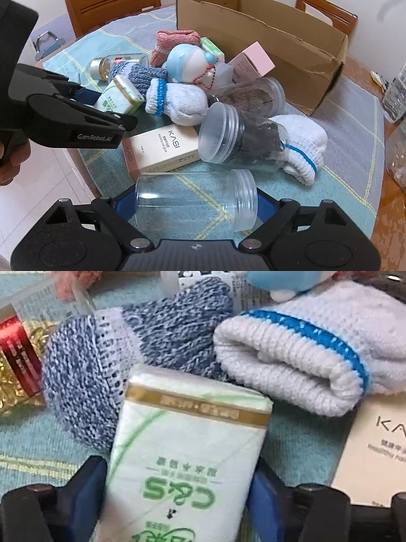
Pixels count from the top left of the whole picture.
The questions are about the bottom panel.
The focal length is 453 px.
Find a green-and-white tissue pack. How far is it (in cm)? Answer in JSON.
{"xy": [183, 474], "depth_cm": 12.9}
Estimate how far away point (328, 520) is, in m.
0.08
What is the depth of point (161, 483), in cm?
12.9
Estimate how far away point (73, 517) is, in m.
0.10
